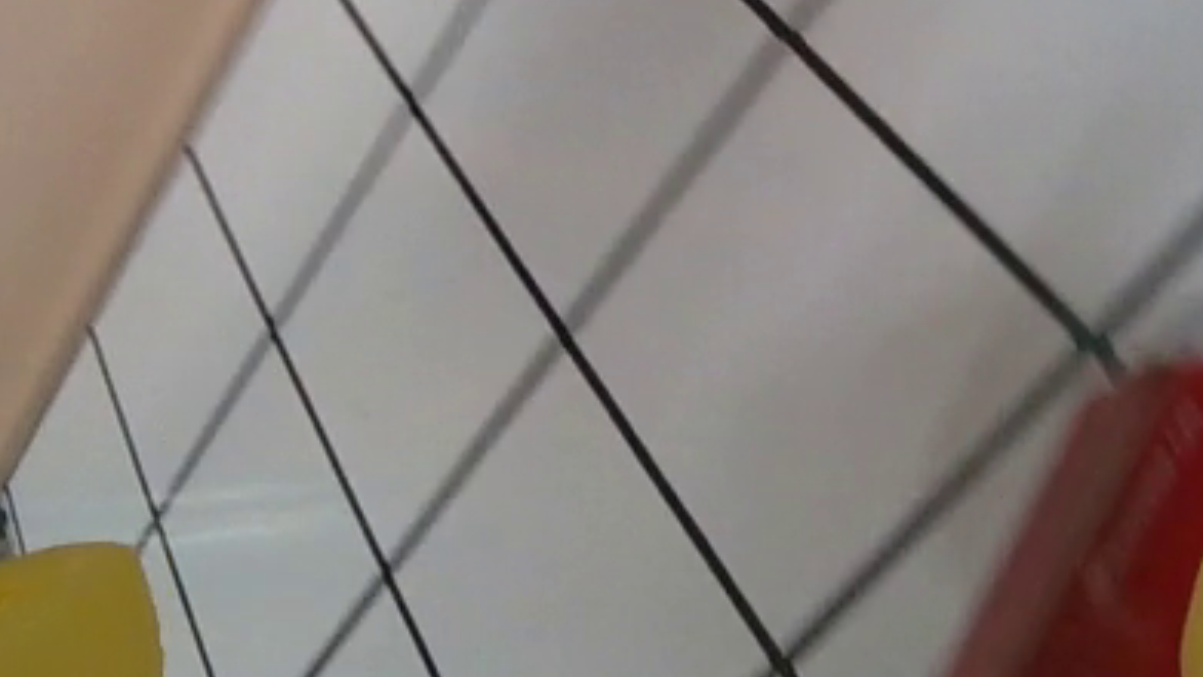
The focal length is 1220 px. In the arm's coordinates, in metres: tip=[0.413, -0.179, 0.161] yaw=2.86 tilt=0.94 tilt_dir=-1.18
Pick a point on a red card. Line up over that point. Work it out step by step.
Red card: at (1121, 647)
Where the gripper would land: (1086, 538)
Gap right in the image ≈ 0.003 m
Gap up in the image ≈ -0.013 m
Image right, in the arm's axes = (cos(yaw), sin(yaw)) = (cos(2.86), sin(2.86)) = (-0.961, 0.278)
Image up, in the arm's axes = (-sin(yaw), cos(yaw)) = (-0.278, -0.961)
Move = gap right · image right + gap up · image up = 0.003 · (-0.961, 0.278) + (-0.013) · (-0.278, -0.961) = (0.001, 0.013) m
New position = tip + move = (0.413, -0.179) + (0.001, 0.013) = (0.414, -0.166) m
Distance to move = √(0.001² + 0.013²) = 0.013 m
Already lined up (within 0.02 m)? 0.013 < 0.02, so yes
